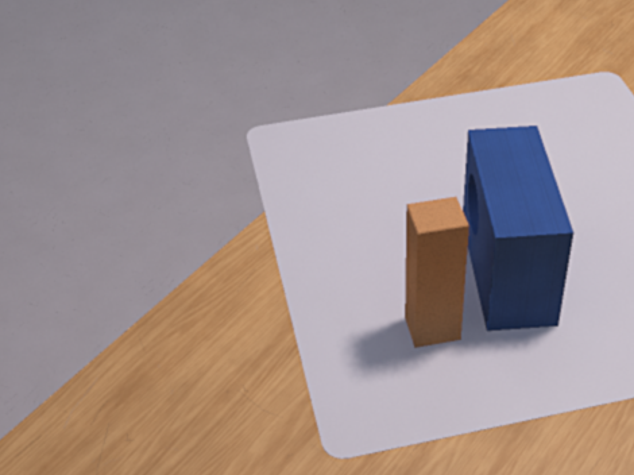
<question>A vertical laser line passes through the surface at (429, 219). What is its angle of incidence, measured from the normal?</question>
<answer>0 degrees</answer>
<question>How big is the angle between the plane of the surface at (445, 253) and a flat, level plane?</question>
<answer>90 degrees</answer>
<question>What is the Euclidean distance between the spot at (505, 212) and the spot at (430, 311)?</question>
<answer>3 inches</answer>
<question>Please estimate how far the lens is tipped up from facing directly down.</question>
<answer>46 degrees</answer>
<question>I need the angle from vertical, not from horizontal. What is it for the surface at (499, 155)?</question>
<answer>90 degrees</answer>
